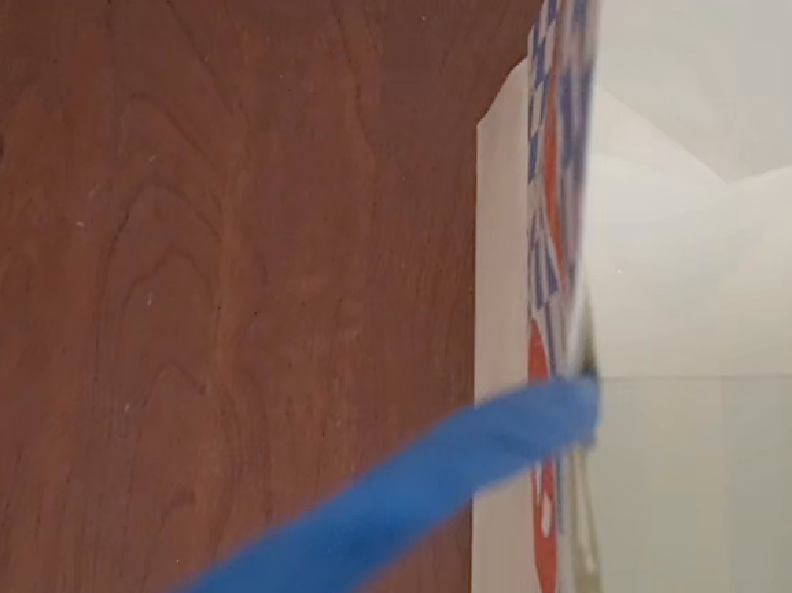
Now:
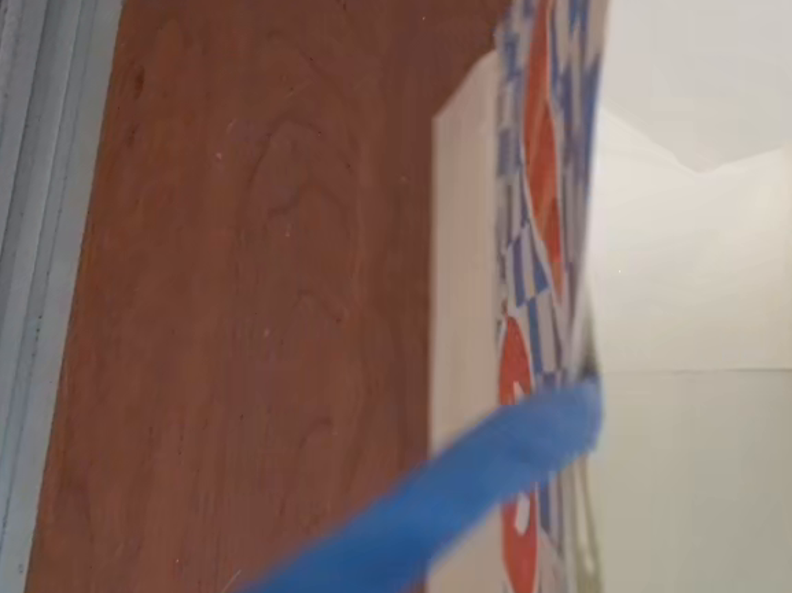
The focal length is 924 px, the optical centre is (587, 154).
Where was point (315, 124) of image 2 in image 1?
[179, 187]
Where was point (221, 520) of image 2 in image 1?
out of view
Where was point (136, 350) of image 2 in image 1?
out of view
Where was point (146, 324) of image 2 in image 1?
[4, 402]
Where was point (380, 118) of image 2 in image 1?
[247, 179]
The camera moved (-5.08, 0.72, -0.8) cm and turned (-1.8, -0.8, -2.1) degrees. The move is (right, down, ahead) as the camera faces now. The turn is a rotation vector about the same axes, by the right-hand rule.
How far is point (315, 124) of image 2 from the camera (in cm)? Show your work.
Match in image 1: (179, 187)
Lens distortion: small
Corrected for the turn = (179, 187) rotated by (1.8, 0.8, 2.1) degrees = (194, 143)
Disparity in x = 194 - 315 = -121 px
Pixels from centre = 194 - 587 = -393 px
Depth = (focal length * move right - pixels from centre * move ahead) / disparity = (924 * (-5.08) - (-393) * (-0.8)) / (-121) = (-4693.92 - 314.4) / (-121) = -5008.32 / (-121) = 41.4 cm
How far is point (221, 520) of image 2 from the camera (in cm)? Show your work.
Match in image 1: out of view, so can't triangulate
Estimated depth ≈ 37.9 cm
